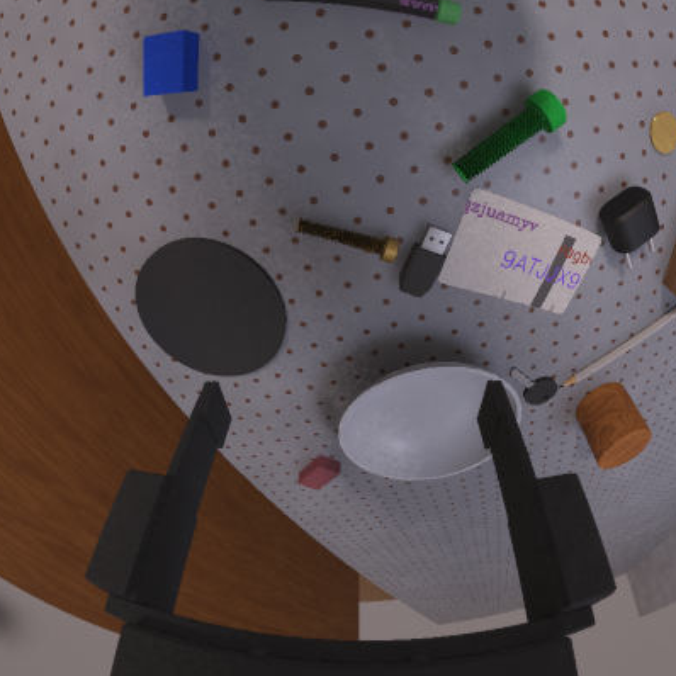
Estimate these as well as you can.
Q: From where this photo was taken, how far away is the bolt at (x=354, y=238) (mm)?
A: 165mm or so.
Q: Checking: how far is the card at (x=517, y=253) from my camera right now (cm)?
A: The camera is 17.2cm from the card at (x=517, y=253).
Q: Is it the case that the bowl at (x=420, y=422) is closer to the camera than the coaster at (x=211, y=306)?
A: No.
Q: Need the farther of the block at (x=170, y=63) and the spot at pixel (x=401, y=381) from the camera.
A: The spot at pixel (x=401, y=381) is more distant.
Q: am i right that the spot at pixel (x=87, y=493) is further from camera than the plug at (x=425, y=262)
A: Yes.
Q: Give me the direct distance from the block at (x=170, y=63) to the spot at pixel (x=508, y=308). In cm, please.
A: Roughly 21.1cm.
